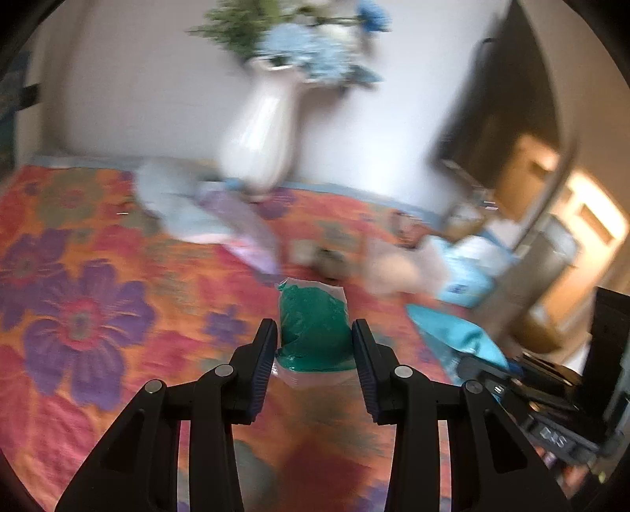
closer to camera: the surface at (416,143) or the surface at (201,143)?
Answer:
The surface at (201,143).
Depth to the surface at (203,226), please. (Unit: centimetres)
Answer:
15.5 centimetres.
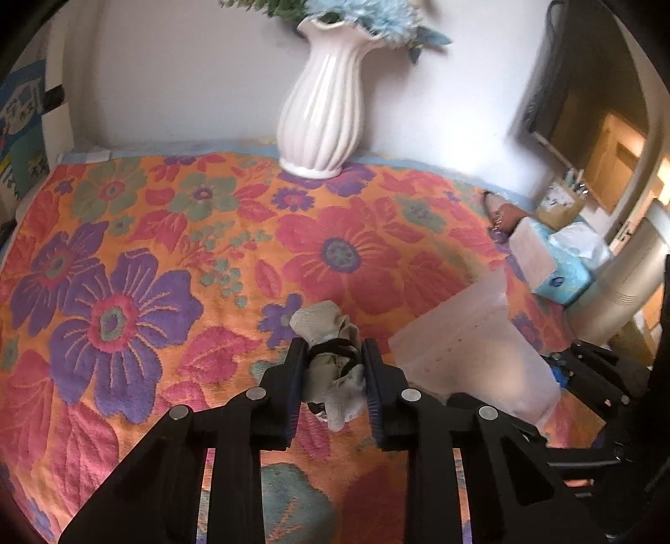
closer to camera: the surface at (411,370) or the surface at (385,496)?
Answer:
The surface at (385,496).
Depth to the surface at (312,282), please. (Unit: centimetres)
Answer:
16.9 centimetres.
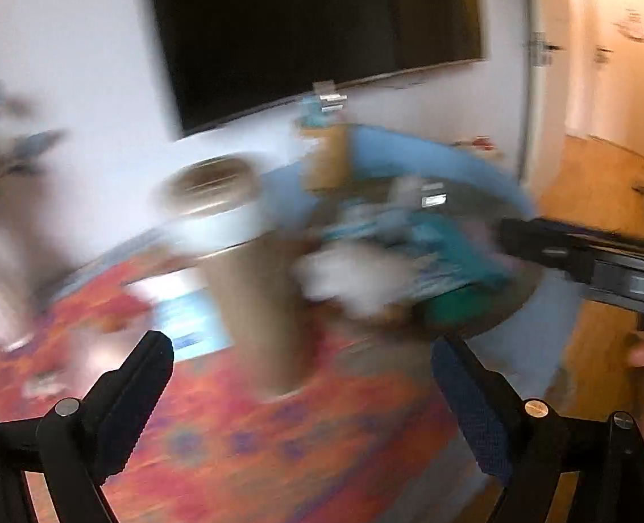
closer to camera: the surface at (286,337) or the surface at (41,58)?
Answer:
The surface at (286,337).
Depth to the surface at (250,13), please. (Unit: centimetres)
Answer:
40.3 centimetres.
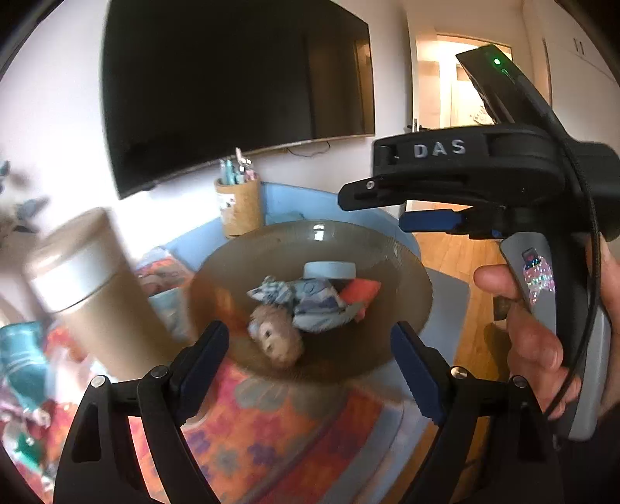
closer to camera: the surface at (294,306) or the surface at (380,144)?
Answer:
The surface at (380,144).
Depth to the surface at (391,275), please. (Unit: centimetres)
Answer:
30.0 centimetres.
